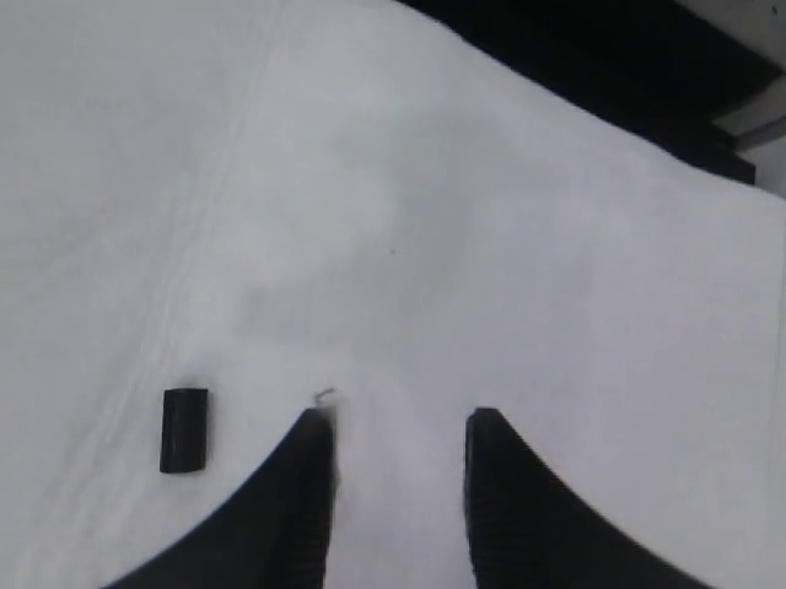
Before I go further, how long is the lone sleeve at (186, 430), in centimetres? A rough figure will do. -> Along its longest axis, the lone sleeve at (186, 430) measures 3 cm.
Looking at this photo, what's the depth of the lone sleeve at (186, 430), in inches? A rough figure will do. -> The lone sleeve at (186, 430) lies at roughly 10 in from the camera.
